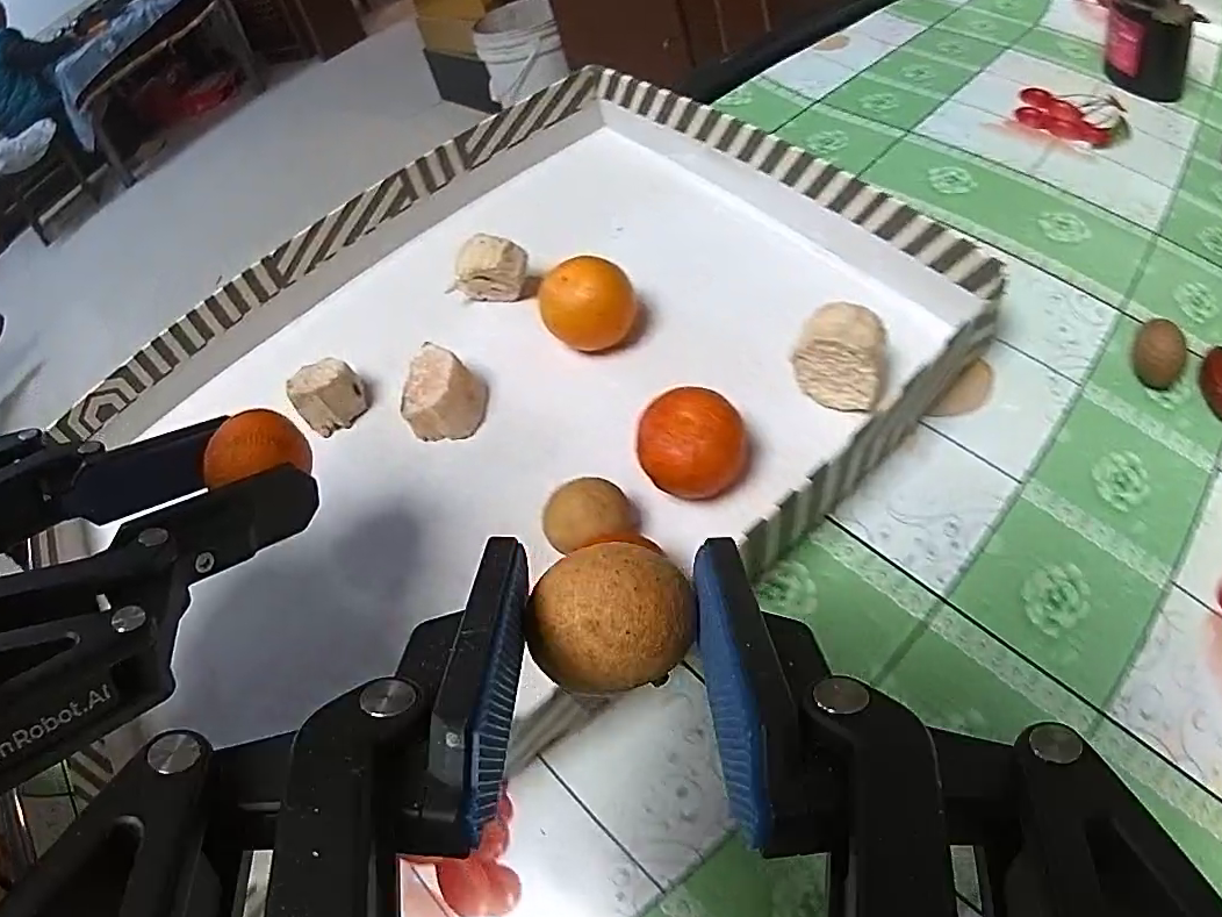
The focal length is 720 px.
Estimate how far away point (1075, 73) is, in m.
0.337
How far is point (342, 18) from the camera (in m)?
3.271
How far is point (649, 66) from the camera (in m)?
1.500
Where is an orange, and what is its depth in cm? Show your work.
Position in the image: (691, 437)
Edge pixels: (692, 387), (692, 499)
Size in the image = 499 - 387 = 112 px
Physical size ~ 3.2 cm
Depth = focal length * physical size / size in the image = 720 * 3.2 / 112 = 20.6 cm
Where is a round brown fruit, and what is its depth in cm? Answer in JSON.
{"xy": [606, 616], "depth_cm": 10.6}
